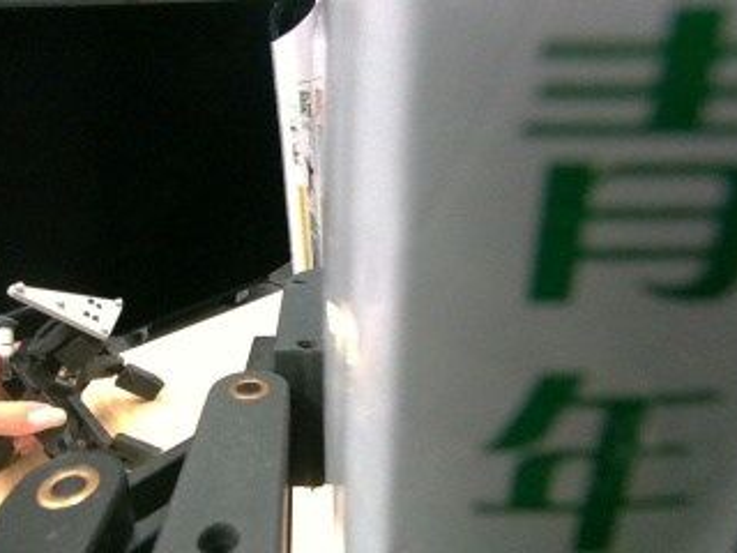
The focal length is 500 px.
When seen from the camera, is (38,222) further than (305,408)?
Yes

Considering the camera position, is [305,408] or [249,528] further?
[305,408]

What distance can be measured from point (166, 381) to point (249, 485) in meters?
0.469

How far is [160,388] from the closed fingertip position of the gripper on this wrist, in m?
0.408

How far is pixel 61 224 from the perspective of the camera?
123.7cm

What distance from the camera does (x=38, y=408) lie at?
331 millimetres

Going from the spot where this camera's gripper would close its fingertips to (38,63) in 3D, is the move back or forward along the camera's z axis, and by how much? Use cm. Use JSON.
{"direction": "forward", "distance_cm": 95.7}

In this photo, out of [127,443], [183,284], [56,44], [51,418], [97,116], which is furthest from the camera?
[183,284]

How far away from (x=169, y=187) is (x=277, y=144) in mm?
381

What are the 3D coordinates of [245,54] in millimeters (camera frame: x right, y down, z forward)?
(-355, -638, 1406)

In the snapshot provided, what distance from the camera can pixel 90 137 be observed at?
1.206 m

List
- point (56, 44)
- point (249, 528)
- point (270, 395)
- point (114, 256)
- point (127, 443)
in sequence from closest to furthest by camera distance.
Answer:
point (249, 528) < point (270, 395) < point (127, 443) < point (56, 44) < point (114, 256)

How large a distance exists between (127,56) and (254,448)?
139.1 cm

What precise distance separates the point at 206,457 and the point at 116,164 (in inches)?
55.48

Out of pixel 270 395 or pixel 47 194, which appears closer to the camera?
pixel 270 395

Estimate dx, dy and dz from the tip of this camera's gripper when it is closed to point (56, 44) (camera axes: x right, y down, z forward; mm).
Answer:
(-713, -537, 969)

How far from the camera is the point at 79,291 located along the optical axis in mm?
1335

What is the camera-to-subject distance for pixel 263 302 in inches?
24.87

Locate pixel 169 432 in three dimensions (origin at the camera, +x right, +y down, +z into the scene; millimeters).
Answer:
(-173, 135, 420)

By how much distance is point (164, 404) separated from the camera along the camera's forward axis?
453 millimetres

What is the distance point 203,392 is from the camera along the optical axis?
466 mm

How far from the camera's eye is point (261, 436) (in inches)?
2.89

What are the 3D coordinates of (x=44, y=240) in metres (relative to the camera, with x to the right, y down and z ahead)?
(-0.836, -0.092, 1.222)

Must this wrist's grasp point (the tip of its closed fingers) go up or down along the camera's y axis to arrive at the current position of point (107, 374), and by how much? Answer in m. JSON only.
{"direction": "down", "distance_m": 0.082}

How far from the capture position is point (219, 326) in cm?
58.0

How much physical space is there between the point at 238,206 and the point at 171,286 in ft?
1.095

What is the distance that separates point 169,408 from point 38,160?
101.1 cm
